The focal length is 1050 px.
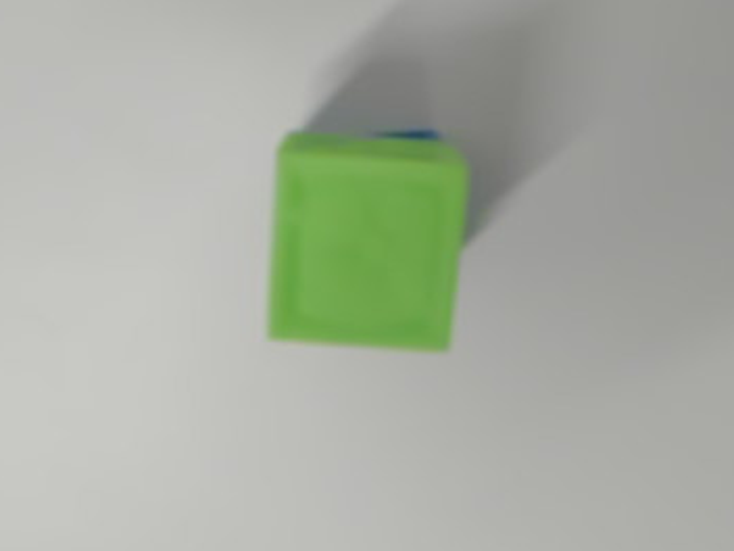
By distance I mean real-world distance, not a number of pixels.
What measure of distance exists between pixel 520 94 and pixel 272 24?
93mm

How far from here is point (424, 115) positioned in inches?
15.45

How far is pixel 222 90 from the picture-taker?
0.39 metres

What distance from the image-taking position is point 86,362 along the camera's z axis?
0.41 meters

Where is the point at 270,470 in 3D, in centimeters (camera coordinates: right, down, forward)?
(-4.0, 8.0, 42.7)

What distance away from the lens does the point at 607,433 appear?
42.3cm

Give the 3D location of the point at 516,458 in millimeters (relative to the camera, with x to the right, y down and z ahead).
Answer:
(61, 74, 425)

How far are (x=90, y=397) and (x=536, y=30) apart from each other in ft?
0.72

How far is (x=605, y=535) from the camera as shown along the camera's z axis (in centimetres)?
43.4

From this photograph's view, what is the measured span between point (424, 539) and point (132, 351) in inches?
5.62

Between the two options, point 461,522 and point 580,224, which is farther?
point 461,522

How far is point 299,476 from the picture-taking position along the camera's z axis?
42.7cm

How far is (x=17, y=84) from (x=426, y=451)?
209 millimetres

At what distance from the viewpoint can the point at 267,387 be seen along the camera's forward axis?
0.42 meters

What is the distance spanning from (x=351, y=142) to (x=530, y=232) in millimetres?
96

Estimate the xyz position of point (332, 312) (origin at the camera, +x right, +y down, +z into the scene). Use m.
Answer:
(-0.010, 0.011, 0.308)

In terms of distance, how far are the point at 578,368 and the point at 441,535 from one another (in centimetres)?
9.0

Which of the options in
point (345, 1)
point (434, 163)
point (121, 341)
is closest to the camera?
point (434, 163)

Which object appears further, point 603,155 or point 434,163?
point 603,155

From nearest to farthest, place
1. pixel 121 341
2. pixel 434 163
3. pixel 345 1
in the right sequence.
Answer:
pixel 434 163 < pixel 345 1 < pixel 121 341

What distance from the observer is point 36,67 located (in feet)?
1.27

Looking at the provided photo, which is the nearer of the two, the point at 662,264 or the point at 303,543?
the point at 662,264

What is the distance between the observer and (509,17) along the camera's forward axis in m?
0.38
